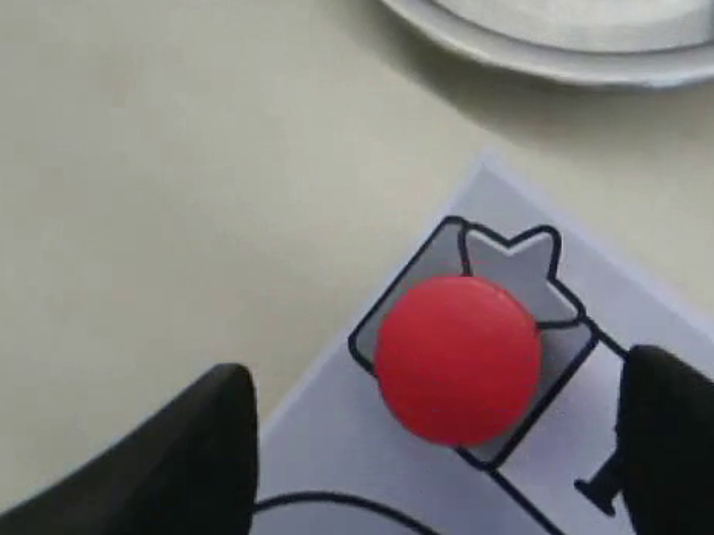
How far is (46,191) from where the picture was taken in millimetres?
242

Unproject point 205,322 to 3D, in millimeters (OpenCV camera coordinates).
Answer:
(-44, 16, 225)

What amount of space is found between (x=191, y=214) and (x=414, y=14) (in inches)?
3.68

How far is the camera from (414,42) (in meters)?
0.218

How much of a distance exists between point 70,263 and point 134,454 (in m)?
0.161

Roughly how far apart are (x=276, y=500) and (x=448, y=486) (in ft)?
0.159

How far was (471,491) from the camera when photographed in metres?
0.203

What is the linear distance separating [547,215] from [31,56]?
0.559ft

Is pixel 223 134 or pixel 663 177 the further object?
pixel 223 134

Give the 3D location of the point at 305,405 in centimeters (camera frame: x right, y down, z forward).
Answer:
(-1.4, 3.9, 21.6)

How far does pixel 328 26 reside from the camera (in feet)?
0.738

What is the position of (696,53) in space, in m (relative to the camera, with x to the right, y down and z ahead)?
(0.072, -0.046, 0.156)

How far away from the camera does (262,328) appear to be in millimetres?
221

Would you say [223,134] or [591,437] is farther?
[223,134]

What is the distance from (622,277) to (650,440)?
3.96 inches

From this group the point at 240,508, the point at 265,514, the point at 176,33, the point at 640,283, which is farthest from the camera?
the point at 176,33

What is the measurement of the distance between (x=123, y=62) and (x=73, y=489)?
7.28 inches

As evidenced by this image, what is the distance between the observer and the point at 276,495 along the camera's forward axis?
0.216 m

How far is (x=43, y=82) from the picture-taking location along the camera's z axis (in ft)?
0.808

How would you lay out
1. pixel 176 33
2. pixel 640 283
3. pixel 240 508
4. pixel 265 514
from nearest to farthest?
pixel 240 508, pixel 640 283, pixel 265 514, pixel 176 33

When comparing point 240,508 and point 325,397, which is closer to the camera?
point 240,508

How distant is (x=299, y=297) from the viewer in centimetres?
21.9

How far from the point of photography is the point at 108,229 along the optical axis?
0.773 feet
